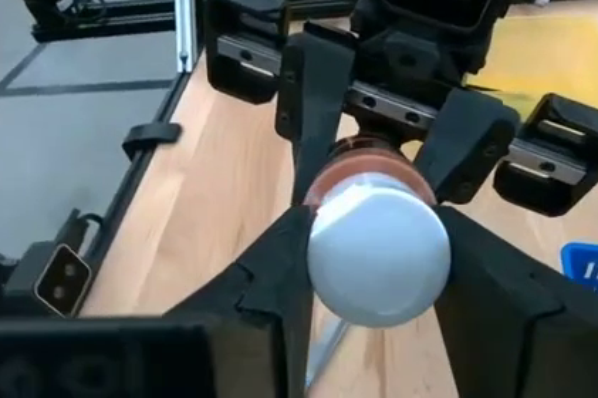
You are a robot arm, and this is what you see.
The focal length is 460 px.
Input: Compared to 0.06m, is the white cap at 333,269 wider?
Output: No
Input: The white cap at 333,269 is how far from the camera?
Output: About 3.2in
